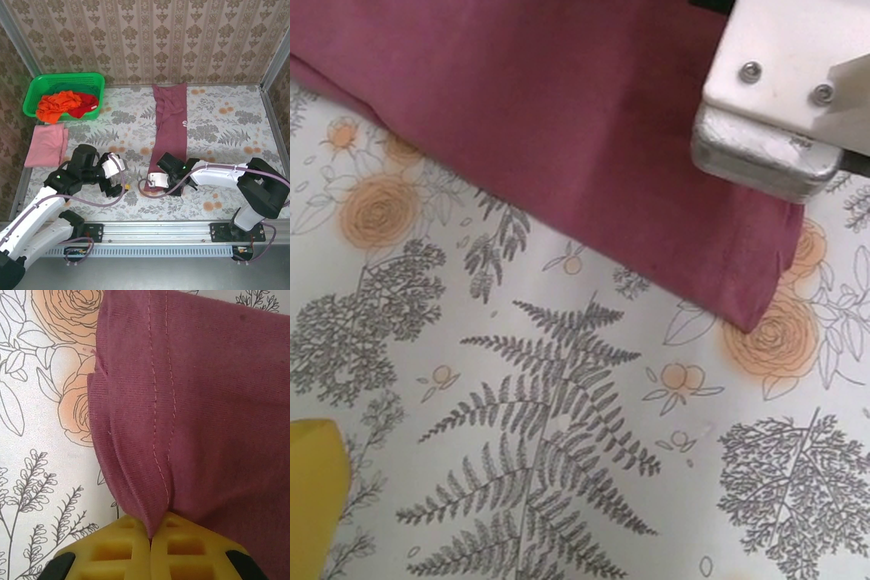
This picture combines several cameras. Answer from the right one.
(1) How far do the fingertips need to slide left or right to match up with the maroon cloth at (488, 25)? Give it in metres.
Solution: My estimate is 0.080 m left.
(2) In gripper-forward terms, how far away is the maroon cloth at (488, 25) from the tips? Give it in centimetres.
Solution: 27.3 cm forward.
